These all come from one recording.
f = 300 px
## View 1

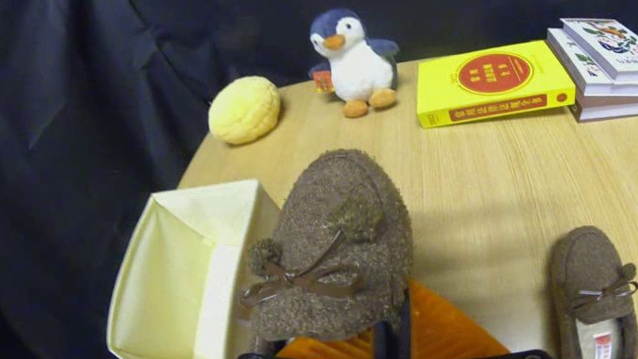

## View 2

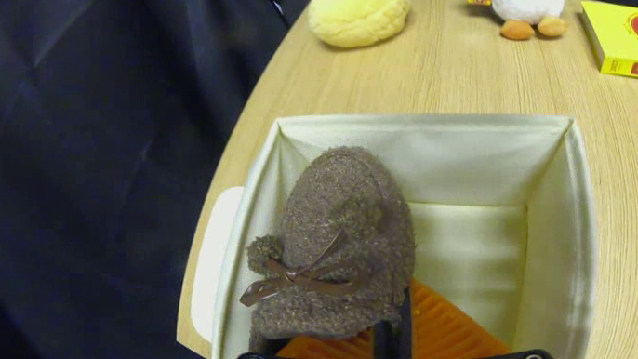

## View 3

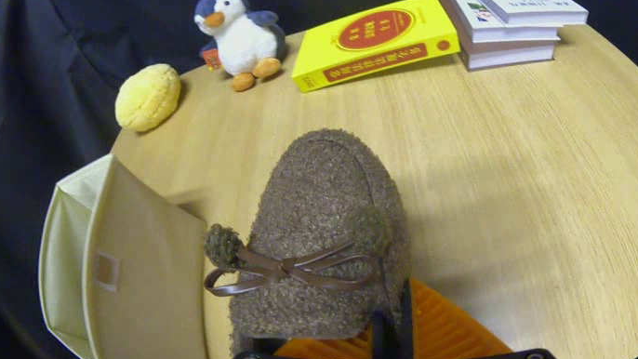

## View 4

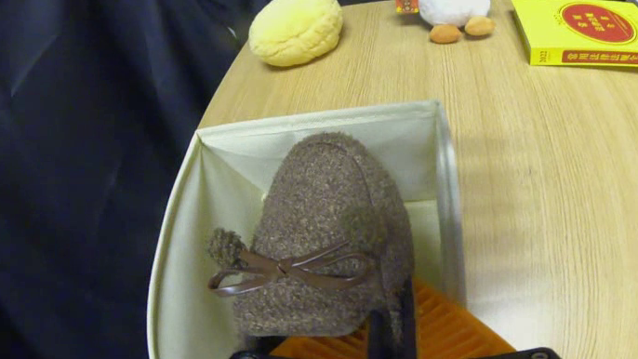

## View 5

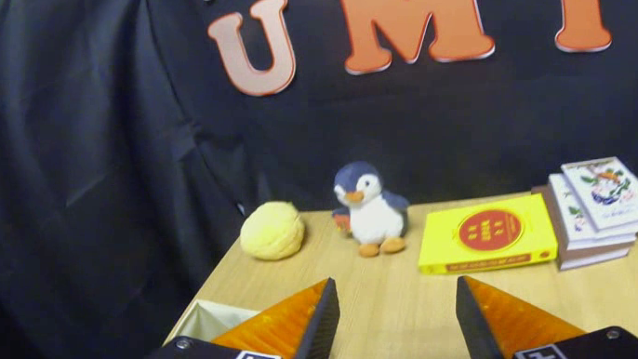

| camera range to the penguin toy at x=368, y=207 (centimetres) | 64.7 |
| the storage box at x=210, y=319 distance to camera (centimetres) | 45.7 |
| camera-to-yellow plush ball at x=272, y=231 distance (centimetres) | 72.4 |
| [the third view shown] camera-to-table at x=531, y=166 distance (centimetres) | 27.9 |
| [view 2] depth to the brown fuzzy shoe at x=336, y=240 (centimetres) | 12.6 |
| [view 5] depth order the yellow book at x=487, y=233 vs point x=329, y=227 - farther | point x=329, y=227 |
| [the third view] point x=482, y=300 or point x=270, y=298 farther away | point x=482, y=300 |
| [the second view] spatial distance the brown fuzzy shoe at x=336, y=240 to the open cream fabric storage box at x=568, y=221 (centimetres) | 12.5 |
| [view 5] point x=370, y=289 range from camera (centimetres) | 57.5 |
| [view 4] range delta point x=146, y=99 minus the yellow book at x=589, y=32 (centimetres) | 58.1 |
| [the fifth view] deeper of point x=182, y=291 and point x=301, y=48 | point x=182, y=291 |
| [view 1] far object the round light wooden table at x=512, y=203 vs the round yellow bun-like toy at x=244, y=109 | round yellow bun-like toy |
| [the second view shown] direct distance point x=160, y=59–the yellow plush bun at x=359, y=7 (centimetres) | 62.1 |
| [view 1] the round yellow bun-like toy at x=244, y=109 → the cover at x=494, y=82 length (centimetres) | 48.1 |
